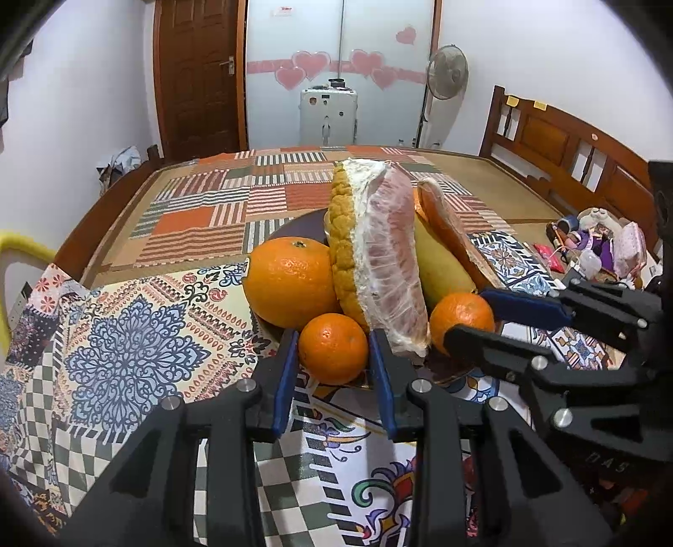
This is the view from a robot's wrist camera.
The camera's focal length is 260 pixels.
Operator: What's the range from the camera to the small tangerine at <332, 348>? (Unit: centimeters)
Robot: 10.7 centimeters or so.
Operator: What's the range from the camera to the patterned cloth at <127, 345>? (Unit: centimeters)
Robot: 14.9 centimeters or so.
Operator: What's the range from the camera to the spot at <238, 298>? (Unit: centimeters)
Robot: 19.4 centimeters or so.
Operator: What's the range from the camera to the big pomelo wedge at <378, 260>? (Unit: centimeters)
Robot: 12.3 centimeters or so.
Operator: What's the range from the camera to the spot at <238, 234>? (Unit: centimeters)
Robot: 57.6 centimeters or so.
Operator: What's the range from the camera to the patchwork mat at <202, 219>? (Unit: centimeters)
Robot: 62.2 centimeters or so.
